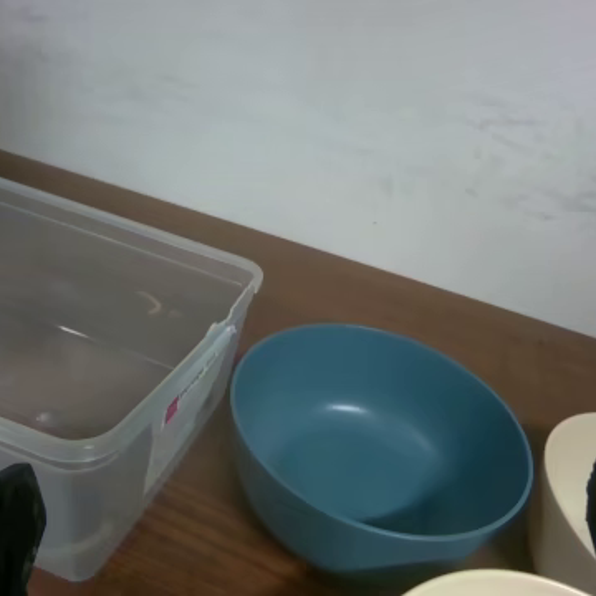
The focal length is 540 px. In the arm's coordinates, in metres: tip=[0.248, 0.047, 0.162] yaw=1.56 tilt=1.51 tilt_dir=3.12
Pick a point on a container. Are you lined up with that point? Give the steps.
Container: pixel (32, 348)
Spot straight below the gripper: below the image
Error right in the image ≈ -0.158 m
Error up in the image ≈ 0.248 m
Image right, in the arm's axes = (cos(yaw), sin(yaw)) = (cos(1.56), sin(1.56)) = (0.011, 1.000)
Image up, in the arm's axes = (-sin(yaw), cos(yaw)) = (-1.000, 0.011)
Move = error right × image right + error up × image up = -0.158 × (0.011, 1.000) + 0.248 × (-1.000, 0.011) = (-0.250, -0.155) m
Target = tip + move = (0.248, 0.047) + (-0.250, -0.155) = (-0.002, -0.108) m
Length of the move = √((-0.250)² + (-0.155)²) = 0.294 m
Lined up (within 0.02 m)? 0.294 ≥ 0.02, so no
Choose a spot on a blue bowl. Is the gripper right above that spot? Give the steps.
Blue bowl: pixel (384, 466)
Spot straight below the gripper: below the image
Error right in the image ≈ 0.092 m
Error up in the image ≈ 0.190 m
Image right, in the arm's axes = (cos(yaw), sin(yaw)) = (cos(1.56), sin(1.56)) = (0.011, 1.000)
Image up, in the arm's axes = (-sin(yaw), cos(yaw)) = (-1.000, 0.011)
Move = error right × image right + error up × image up = 0.092 × (0.011, 1.000) + 0.190 × (-1.000, 0.011) = (-0.189, 0.094) m
Target = tip + move = (0.248, 0.047) + (-0.189, 0.094) = (0.059, 0.141) m
Length of the move = √((-0.189)² + 0.094²) = 0.211 m
Lined up (within 0.02 m)? 0.211 ≥ 0.02, so no
